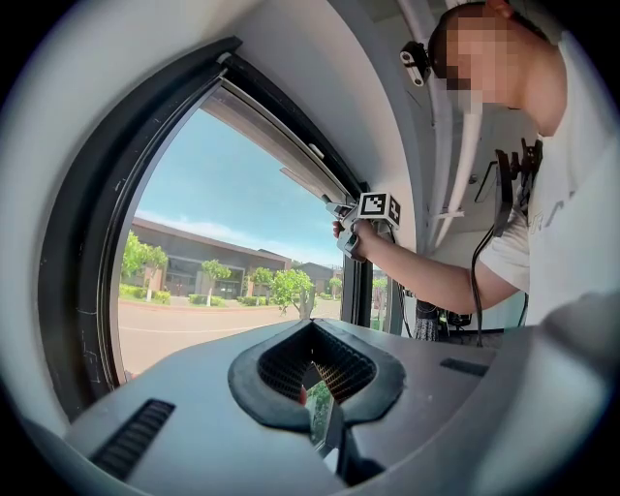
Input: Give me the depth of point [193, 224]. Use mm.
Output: 292 millimetres.
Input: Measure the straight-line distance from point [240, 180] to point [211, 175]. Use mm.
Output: 83 millimetres.
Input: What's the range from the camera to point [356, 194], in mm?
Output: 731 millimetres.
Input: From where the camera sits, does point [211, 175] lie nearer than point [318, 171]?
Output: Yep.
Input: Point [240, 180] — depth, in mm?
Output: 378 millimetres.
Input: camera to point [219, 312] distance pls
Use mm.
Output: 324 millimetres.
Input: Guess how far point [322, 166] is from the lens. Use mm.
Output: 628 millimetres.
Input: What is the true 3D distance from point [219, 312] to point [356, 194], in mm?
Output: 769 millimetres.
